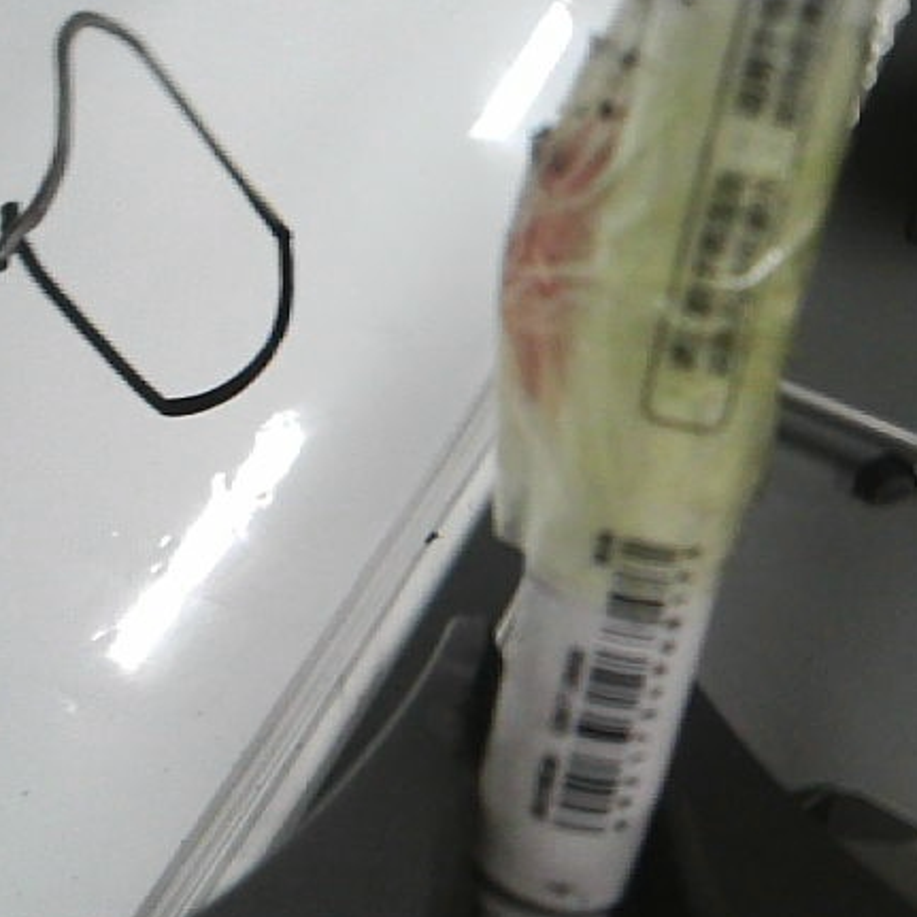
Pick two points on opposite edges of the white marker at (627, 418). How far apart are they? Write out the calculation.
True size ≈ 2.0 cm
Opposite edges: (503, 384), (764, 456)
Size in the image = √((764 − 503)² + (456 − 384)²) = 271 px
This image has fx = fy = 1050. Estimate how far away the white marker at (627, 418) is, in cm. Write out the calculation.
Distance from the camera = focal length × true size ÷ size in the image = 1050 × 2.0 ÷ 271 = 7.7 cm
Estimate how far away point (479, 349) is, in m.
0.30
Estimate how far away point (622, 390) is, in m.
0.07
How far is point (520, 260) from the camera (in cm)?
7.9
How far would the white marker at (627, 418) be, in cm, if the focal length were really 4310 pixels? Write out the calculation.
Distance from the camera = focal length × true size ÷ size in the image = 4310 × 2.0 ÷ 271 = 31.8 cm
